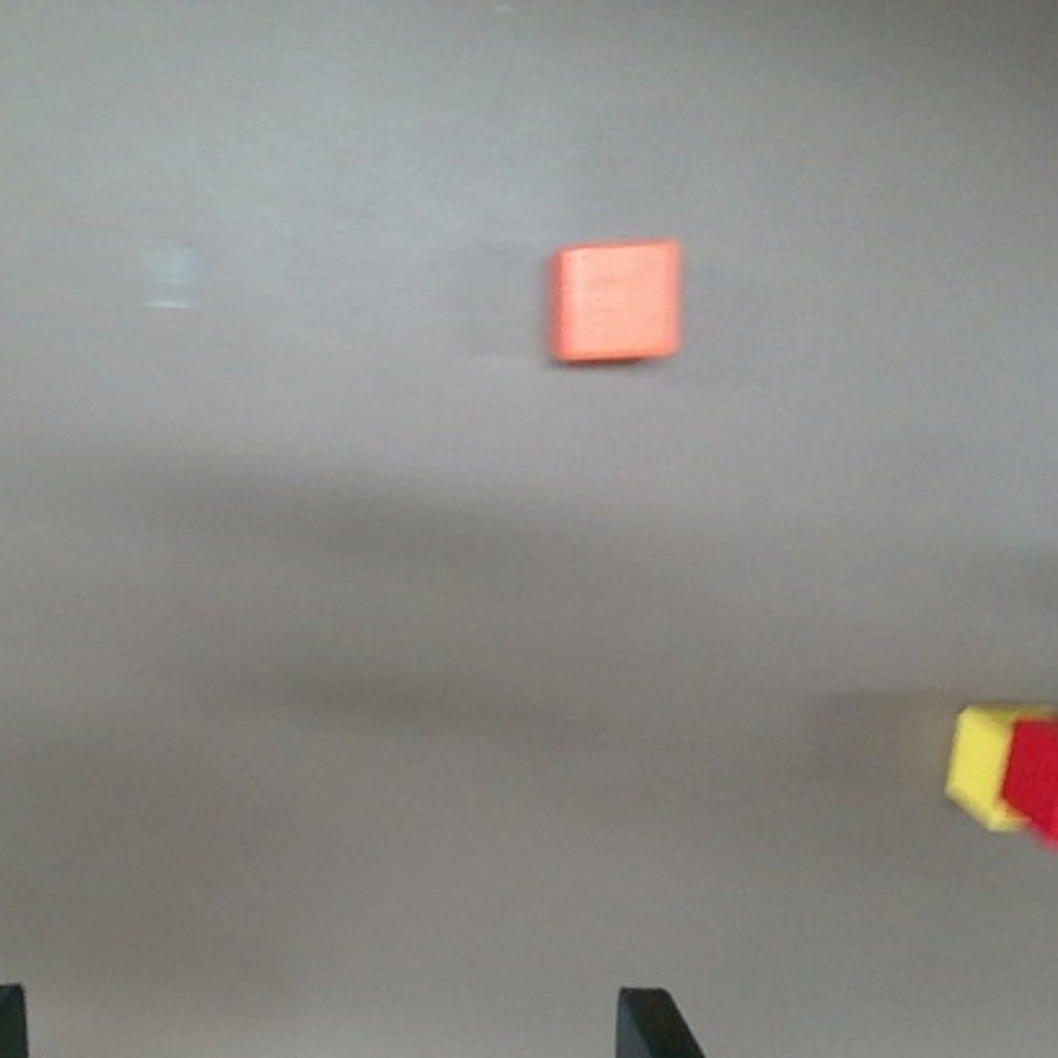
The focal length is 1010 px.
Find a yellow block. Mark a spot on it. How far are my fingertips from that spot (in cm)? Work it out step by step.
Where the fingertips would meet: pixel (325, 1011), depth ~ 16.4 cm
Yellow block: pixel (981, 748), depth ~ 53.6 cm
Forward = object depth - fingertip depth = 53.6 - 16.4 = 37.2 cm
Right of the fingertips ~ 33.0 cm
Down from the fingertips ~ 0.1 cm
Total distance = sqrt(forward**2 + right**2 + down**2) = sqrt(37.2**2 + 33.0**2 + 0.1**2) = 49.7 cm
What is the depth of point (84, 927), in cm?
59.8
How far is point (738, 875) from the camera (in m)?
0.586
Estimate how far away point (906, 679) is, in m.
0.550
